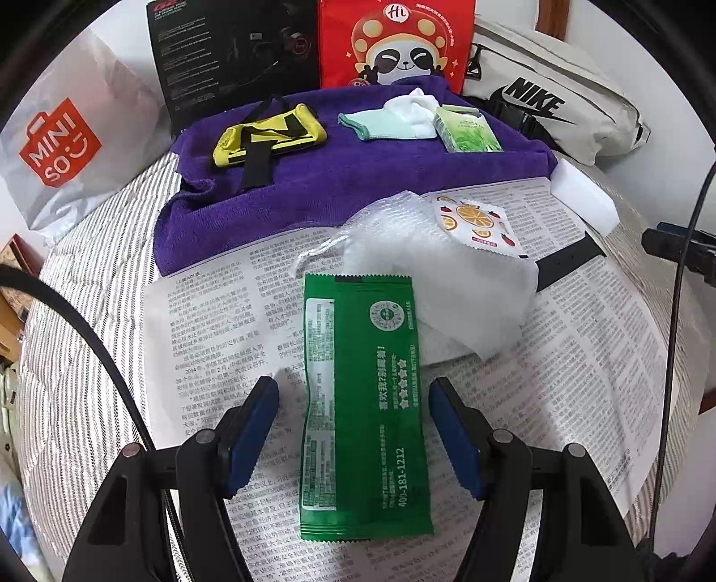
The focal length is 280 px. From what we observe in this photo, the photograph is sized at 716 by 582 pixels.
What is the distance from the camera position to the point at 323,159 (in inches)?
8.25

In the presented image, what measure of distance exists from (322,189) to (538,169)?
0.731 ft

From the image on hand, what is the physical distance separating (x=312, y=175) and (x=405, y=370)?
118mm

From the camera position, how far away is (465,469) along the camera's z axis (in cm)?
7.1

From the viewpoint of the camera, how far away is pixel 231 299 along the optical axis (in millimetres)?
140

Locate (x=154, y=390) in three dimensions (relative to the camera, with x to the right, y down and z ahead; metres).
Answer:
(-0.105, 0.042, 0.112)

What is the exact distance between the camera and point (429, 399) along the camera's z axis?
11.4 centimetres

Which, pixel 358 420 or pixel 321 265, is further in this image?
pixel 321 265

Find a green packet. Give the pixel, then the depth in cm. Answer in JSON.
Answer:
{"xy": [365, 403], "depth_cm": 11.0}

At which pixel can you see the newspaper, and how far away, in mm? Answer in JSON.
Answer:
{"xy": [582, 358], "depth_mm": 124}

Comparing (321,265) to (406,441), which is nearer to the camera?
(406,441)

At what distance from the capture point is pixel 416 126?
23.0 centimetres

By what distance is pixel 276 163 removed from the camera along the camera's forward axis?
0.679 feet

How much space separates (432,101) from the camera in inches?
8.55

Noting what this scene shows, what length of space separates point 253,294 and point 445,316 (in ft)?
0.331

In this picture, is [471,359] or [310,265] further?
[310,265]

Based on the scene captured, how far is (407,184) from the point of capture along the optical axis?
6.70 inches

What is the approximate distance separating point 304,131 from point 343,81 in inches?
6.33

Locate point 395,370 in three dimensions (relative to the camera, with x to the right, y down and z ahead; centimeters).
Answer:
(1.8, 2.6, 11.6)
